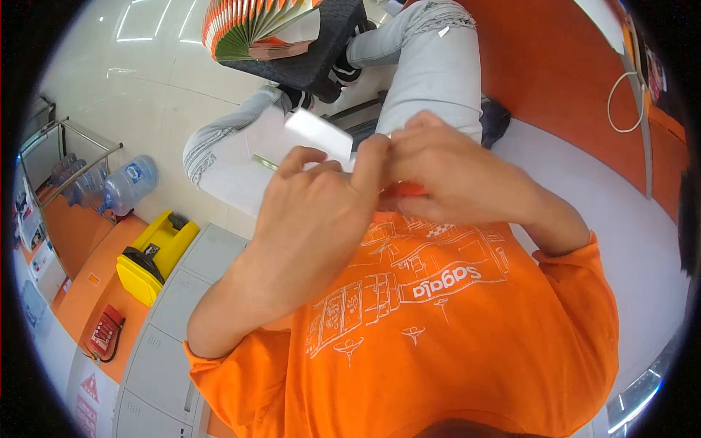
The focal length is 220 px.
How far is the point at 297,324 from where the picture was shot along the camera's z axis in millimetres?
251

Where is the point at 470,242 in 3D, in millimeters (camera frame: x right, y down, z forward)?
(131, 23, 230)

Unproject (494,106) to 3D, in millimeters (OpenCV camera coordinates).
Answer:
(656, -544, 802)

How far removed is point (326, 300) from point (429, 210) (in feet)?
0.52

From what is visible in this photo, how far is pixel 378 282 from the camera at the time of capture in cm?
24.3

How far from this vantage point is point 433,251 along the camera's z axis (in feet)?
0.79

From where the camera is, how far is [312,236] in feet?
0.46

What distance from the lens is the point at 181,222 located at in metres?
1.11

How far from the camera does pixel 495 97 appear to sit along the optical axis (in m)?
0.77

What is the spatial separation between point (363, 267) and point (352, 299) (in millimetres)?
53

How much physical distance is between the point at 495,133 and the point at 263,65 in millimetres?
997

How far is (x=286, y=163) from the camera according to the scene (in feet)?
0.54

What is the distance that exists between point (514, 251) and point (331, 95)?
2.664ft

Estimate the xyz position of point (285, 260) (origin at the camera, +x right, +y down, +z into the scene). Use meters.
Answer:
(-0.045, 0.025, 0.138)

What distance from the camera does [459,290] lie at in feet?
0.62

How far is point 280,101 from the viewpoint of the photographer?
1.745 feet
